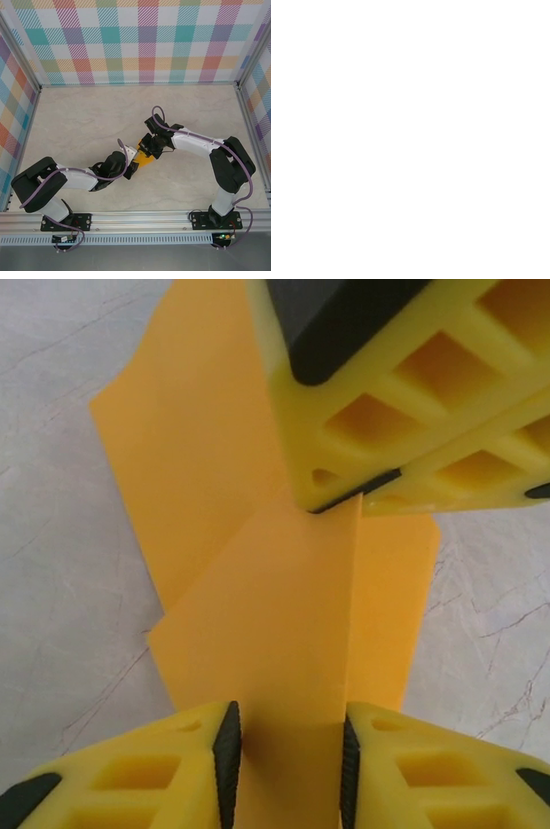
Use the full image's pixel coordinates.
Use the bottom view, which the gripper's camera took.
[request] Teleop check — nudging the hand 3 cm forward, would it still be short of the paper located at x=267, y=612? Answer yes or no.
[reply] No
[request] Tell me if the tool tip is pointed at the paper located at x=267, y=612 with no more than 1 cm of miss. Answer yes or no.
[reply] No
